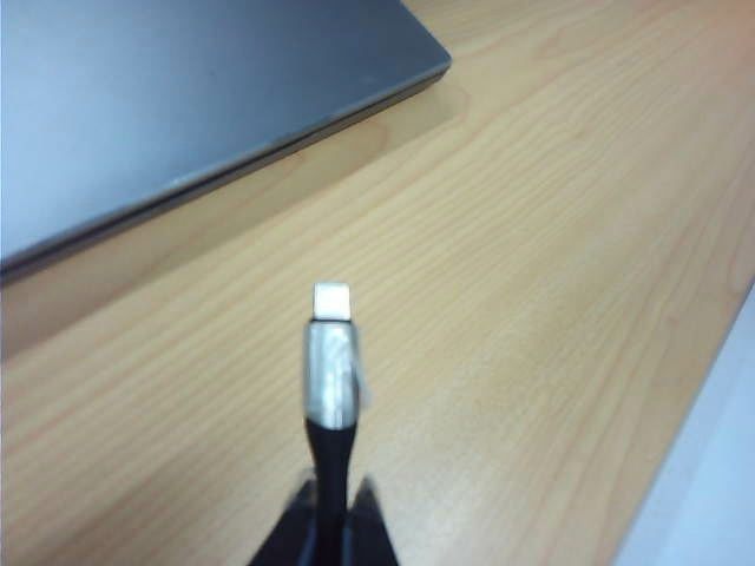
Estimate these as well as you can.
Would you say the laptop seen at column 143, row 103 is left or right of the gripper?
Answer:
left
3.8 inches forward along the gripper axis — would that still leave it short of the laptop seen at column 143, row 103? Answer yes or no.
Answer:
yes
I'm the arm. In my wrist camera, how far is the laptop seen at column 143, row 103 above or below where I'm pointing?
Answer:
up 1.8 inches
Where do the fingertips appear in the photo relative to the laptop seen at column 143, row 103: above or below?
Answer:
below
